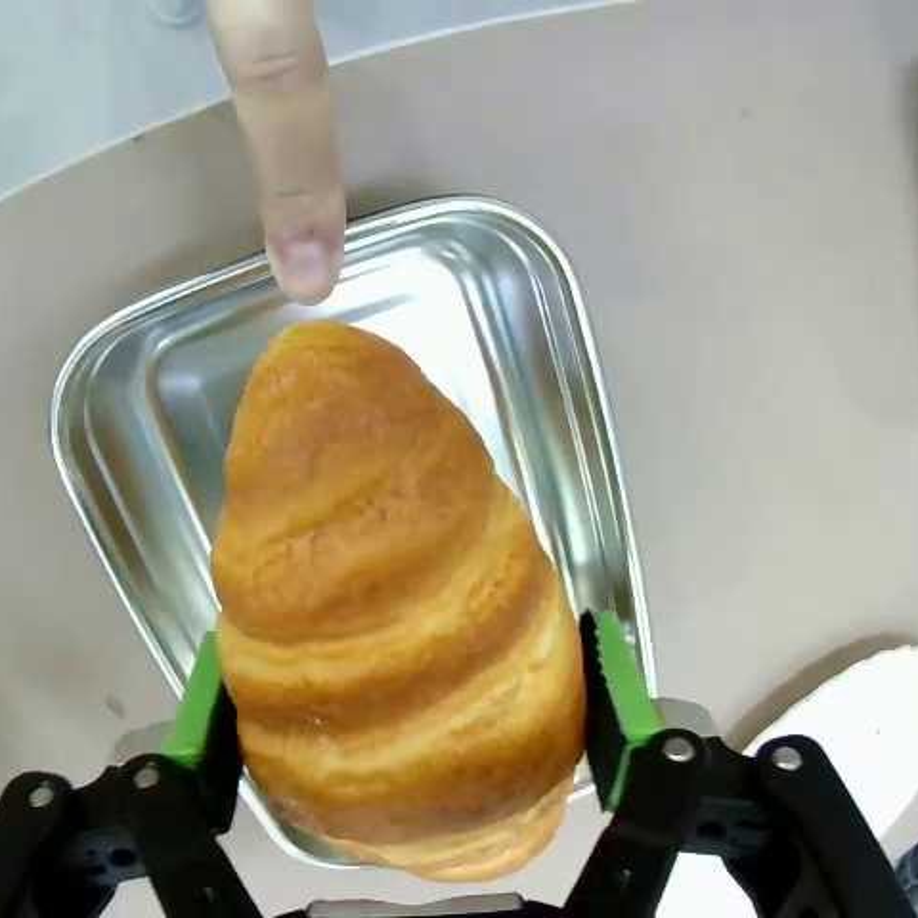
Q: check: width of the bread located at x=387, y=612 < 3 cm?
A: no
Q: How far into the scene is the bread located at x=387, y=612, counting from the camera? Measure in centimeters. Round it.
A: 10 cm
